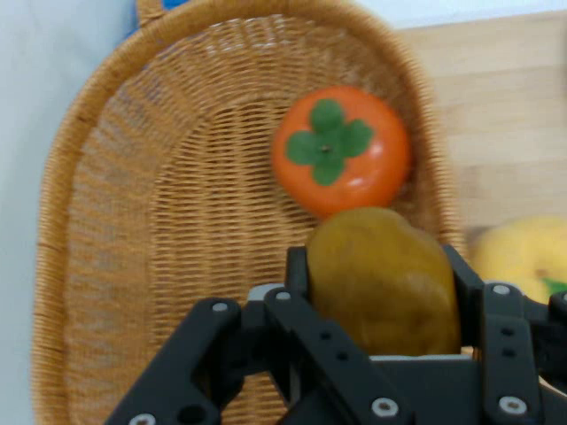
<question>What is the depth value of the spot at pixel (6, 80)? A rough figure will do.</question>
<answer>Maybe 39 centimeters.</answer>
<question>am i right that the spot at pixel (527, 260) is further from camera than the spot at pixel (59, 257)</question>
<answer>nope</answer>
<question>How far away does the spot at pixel (401, 234) sit from the point where this was shot? A rough figure will do.</question>
<answer>17 centimeters from the camera.</answer>
<question>From where this photo was taken, how far away is the spot at pixel (403, 305)? A rough figure will do.</question>
<answer>I'd estimate 15 centimeters.</answer>
<question>Please tell me the depth of the spot at pixel (277, 74) as seen from the camera. A rough figure will do.</question>
<answer>Maybe 42 centimeters.</answer>
<question>From this vantage point, how far off is the spot at pixel (549, 260)? A rough figure will do.</question>
<answer>Close to 28 centimeters.</answer>
<question>Give an estimate of the distance between the spot at pixel (403, 305) and the spot at pixel (59, 257). A rough figure will do.</question>
<answer>Roughly 27 centimeters.</answer>
